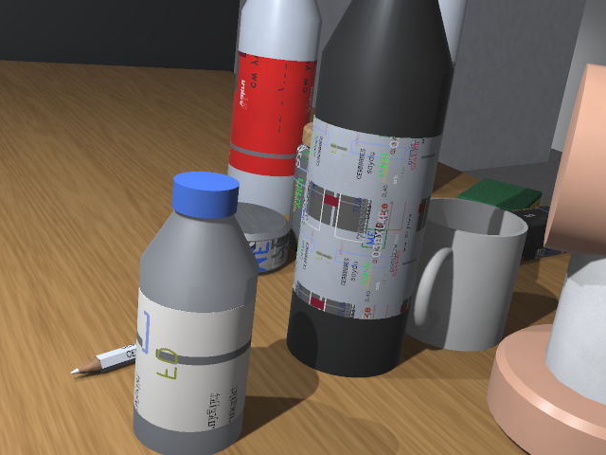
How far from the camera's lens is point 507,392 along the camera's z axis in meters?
0.392

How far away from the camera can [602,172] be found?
331 millimetres

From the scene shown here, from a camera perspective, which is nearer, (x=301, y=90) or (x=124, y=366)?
(x=124, y=366)

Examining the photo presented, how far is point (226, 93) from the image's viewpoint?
132.1 cm

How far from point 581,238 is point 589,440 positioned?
100mm

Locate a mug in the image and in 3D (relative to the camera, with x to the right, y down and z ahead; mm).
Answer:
[465,275], at (106, 31, 468)

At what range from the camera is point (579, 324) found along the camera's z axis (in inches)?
14.85

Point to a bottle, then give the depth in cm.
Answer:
(195, 321), 32.5 cm

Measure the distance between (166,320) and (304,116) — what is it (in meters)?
0.394

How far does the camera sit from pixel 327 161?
40.5 cm

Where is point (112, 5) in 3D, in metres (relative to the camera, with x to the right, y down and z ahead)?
(-0.374, -0.436, 1.422)

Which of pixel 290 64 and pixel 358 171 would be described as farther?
pixel 290 64

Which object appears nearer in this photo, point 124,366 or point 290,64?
point 124,366

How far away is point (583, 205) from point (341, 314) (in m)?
0.153

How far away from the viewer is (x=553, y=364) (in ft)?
1.309

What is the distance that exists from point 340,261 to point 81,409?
16.0cm

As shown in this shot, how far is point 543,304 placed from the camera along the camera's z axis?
1.892 ft

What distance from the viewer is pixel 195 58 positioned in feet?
5.061

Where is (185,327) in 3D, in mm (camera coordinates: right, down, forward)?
(-53, 45, 326)
